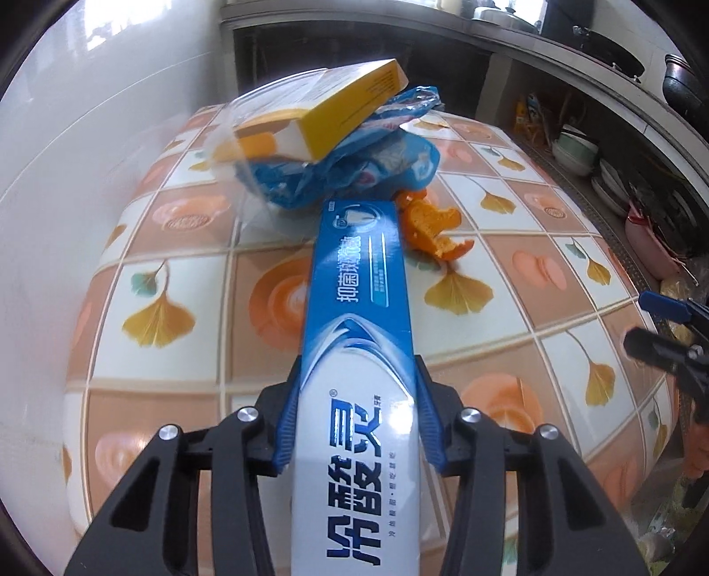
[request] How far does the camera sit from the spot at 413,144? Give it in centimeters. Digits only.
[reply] 16.3
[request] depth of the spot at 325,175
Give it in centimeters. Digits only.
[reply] 16.1
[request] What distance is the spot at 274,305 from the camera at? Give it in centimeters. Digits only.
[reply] 16.1
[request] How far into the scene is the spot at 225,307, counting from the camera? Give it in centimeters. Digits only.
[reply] 15.5
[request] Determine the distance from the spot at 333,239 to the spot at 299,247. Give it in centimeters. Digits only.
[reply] 4.8
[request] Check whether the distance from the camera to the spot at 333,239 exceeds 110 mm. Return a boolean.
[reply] True
